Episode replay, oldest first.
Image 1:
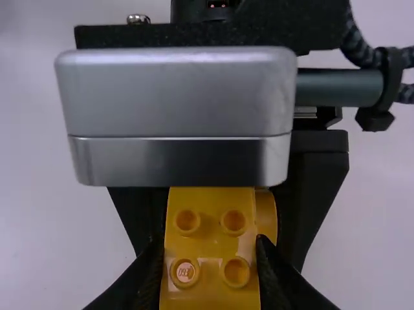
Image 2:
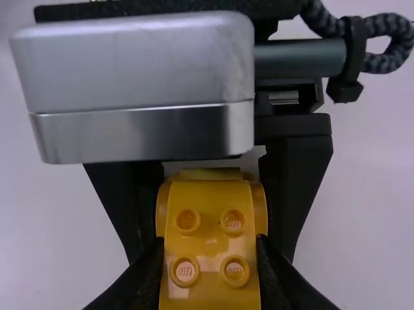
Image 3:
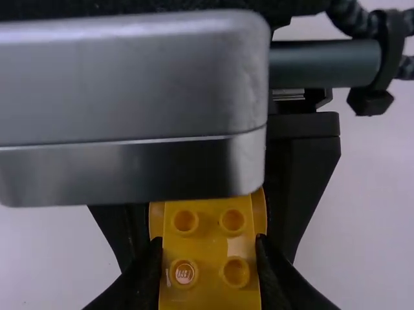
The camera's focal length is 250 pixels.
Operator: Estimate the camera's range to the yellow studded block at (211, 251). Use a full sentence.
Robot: The distance from the camera to the yellow studded block at (211, 251) comes out to 8.4 centimetres.
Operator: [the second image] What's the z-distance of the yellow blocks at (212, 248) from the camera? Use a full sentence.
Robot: The estimated depth of the yellow blocks at (212, 248) from the camera is 8.4 centimetres.
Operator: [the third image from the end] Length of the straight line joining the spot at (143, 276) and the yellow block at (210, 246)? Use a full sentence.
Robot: A string stretched from the spot at (143, 276) to the yellow block at (210, 246) would measure 2.6 centimetres.
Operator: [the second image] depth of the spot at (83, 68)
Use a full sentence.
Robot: From where the picture was taken, the spot at (83, 68) is about 5.7 centimetres away.
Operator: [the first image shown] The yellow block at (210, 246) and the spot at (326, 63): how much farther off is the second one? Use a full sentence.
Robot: Subtracting the depth of the yellow block at (210, 246) from that of the spot at (326, 63) gives 15.7 centimetres.
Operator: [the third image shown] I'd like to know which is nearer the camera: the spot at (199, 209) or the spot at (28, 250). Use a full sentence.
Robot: Comparing the spot at (199, 209) and the spot at (28, 250), the smaller distance from the camera belongs to the spot at (199, 209).
